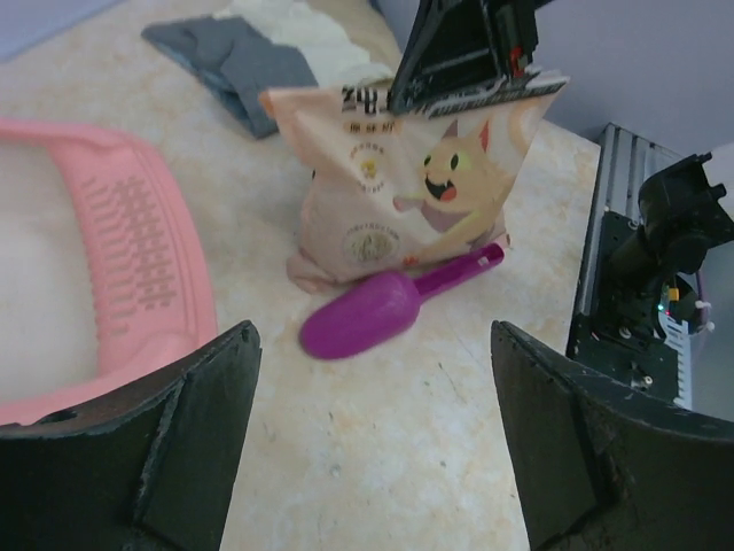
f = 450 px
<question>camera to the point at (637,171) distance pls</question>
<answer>657 millimetres</answer>
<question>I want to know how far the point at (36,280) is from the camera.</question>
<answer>375 millimetres</answer>
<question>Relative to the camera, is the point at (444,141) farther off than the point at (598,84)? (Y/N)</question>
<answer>N</answer>
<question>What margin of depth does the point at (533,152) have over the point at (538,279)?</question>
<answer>128 millimetres</answer>
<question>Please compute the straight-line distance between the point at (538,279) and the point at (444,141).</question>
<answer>231 millimetres</answer>
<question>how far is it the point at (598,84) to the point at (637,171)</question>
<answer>148 millimetres</answer>
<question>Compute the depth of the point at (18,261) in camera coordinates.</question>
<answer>381 millimetres</answer>
